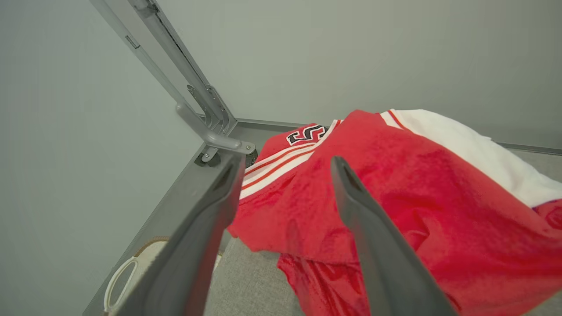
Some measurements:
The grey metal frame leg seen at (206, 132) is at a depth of seventy-five centimetres.
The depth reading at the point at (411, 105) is forty-eight centimetres.
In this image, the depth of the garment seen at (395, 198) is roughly sixteen centimetres.
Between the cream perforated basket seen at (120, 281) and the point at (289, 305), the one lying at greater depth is the cream perforated basket seen at (120, 281).
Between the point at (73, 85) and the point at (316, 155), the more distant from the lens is the point at (73, 85).
